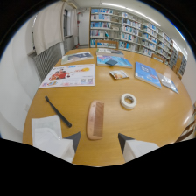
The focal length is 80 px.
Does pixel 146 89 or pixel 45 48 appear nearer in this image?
pixel 146 89

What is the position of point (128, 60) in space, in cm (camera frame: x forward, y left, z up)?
(54.3, -24.9, 31.3)

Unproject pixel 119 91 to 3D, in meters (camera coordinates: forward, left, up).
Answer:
(0.324, -0.093, 0.031)

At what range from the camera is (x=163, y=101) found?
0.961ft

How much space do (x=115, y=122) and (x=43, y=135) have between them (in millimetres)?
250

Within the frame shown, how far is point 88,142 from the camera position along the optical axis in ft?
0.624

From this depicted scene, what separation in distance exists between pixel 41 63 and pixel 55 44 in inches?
27.74

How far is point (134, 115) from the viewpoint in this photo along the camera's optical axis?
250 mm

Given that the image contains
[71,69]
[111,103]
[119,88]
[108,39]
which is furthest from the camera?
[108,39]

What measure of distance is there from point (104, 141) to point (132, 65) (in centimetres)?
51.2

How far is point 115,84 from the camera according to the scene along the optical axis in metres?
0.354

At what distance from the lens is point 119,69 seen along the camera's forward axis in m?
0.453

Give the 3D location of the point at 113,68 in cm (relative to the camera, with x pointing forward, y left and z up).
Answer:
(45.6, -9.7, 19.1)

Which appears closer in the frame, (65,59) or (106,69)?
(106,69)

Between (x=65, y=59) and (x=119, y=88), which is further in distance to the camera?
(x=65, y=59)

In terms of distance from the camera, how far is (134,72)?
0.450 m

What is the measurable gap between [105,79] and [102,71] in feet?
0.263

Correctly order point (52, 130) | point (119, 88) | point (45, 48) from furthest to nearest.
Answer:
point (45, 48) → point (119, 88) → point (52, 130)

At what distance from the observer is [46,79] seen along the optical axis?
38.1cm

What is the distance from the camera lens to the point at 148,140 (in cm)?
18.5

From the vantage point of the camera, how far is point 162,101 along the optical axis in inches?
11.53

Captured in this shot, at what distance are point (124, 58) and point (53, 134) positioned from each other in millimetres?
712
